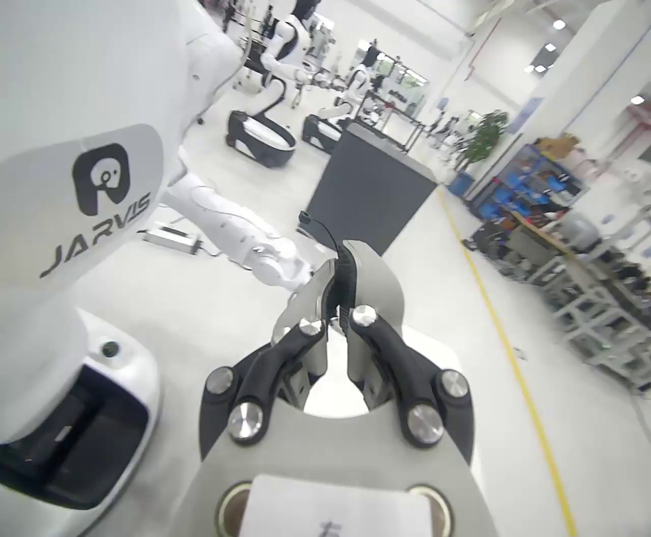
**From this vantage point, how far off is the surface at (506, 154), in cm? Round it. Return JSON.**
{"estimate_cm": 526}

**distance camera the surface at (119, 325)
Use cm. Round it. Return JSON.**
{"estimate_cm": 104}

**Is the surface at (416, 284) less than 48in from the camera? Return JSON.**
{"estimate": false}

